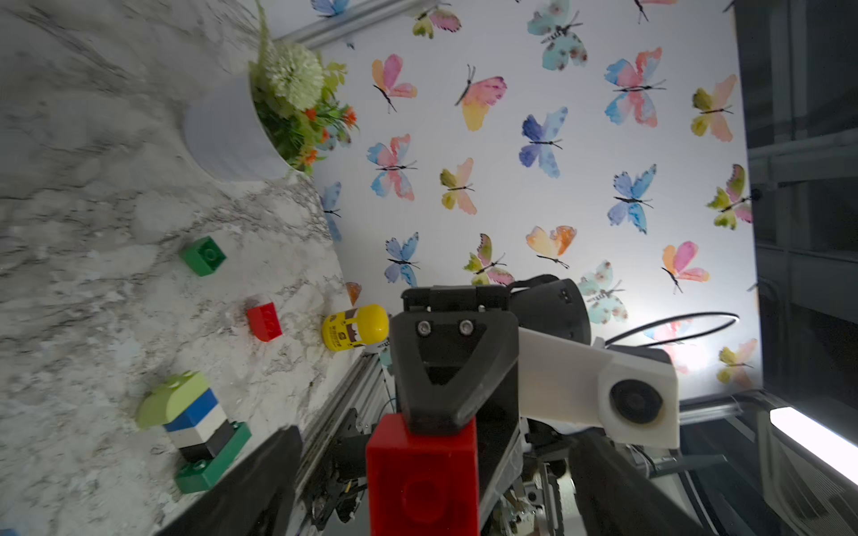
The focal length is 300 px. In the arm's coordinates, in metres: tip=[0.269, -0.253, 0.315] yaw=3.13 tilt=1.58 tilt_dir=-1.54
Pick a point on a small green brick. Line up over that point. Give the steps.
Small green brick: at (198, 477)
Going straight down, the gripper lands: left of the picture
Gap right in the picture ≈ 0.118 m
Gap up in the picture ≈ 0.119 m
Picture right, in the arm's axes = (cos(yaw), sin(yaw)) = (cos(3.13), sin(3.13)) = (-1.000, 0.012)
Picture up, in the arm's axes = (-sin(yaw), cos(yaw)) = (-0.012, -1.000)
Move = gap right × picture right + gap up × picture up = 0.118 × (-1.000, 0.012) + 0.119 × (-0.012, -1.000) = (-0.119, -0.118) m
Goal = tip + move = (0.269, -0.253) + (-0.119, -0.118) = (0.150, -0.371) m
Length of the move = √((-0.119)² + (-0.118)²) = 0.168 m
Lined up already (within 0.02 m)? 0.168 ≥ 0.02, so no
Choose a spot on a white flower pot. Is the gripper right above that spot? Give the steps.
White flower pot: at (230, 148)
Going straight down, the gripper lands: left of the picture
Gap right in the picture ≈ -0.140 m (measured in the arm's xy plane; from this camera angle, the point appears right of the landing spot)
Gap up in the picture ≈ 0.334 m
Picture right, in the arm's axes = (cos(yaw), sin(yaw)) = (cos(3.13), sin(3.13)) = (-1.000, 0.012)
Picture up, in the arm's axes = (-sin(yaw), cos(yaw)) = (-0.012, -1.000)
Move = gap right × picture right + gap up × picture up = -0.140 × (-1.000, 0.012) + 0.334 × (-0.012, -1.000) = (0.136, -0.336) m
Goal = tip + move = (0.269, -0.253) + (0.136, -0.336) = (0.405, -0.589) m
Length of the move = √(0.136² + (-0.336)²) = 0.362 m
Lined up (within 0.02 m)? 0.362 ≥ 0.02, so no
